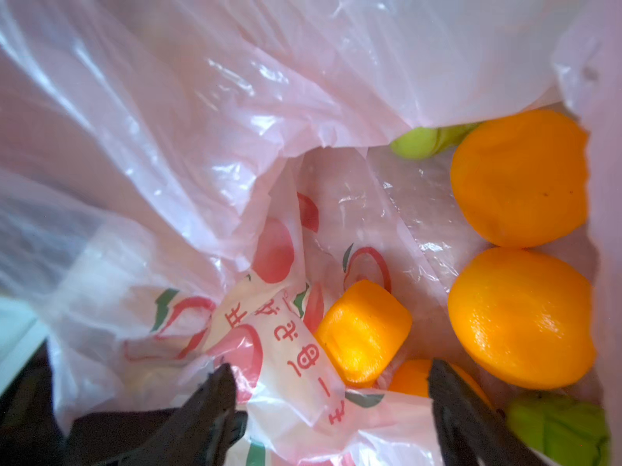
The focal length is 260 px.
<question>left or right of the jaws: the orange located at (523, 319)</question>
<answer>To grasp the orange located at (523, 319), the jaws have to slide right.</answer>
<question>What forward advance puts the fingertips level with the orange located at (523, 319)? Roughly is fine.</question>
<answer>Along the gripper's pointing direction, the orange located at (523, 319) lies ahead of the fingertips by 4 cm.</answer>
